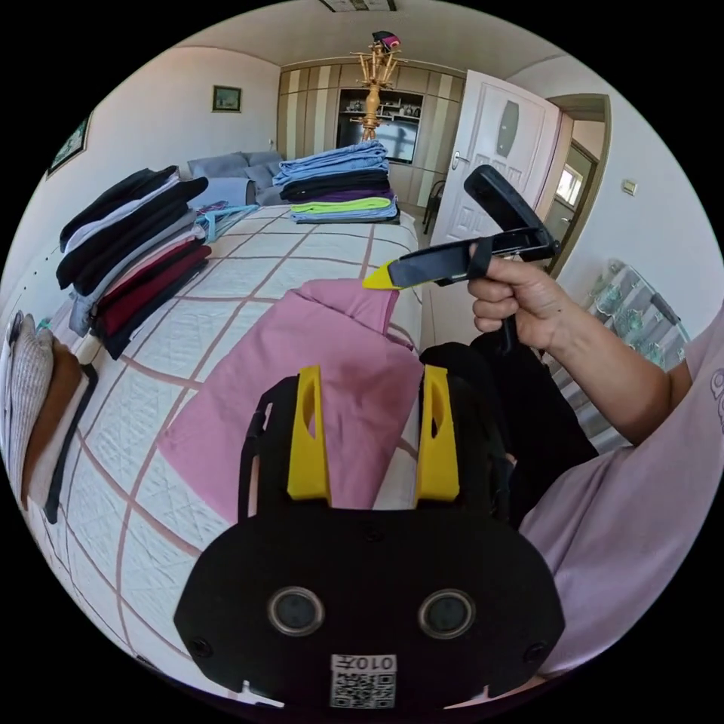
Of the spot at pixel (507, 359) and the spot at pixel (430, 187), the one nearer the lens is the spot at pixel (507, 359).
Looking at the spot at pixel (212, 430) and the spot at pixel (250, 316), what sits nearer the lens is the spot at pixel (212, 430).
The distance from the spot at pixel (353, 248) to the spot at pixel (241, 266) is 12.4 inches.
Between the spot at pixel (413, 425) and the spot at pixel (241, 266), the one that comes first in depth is the spot at pixel (413, 425).
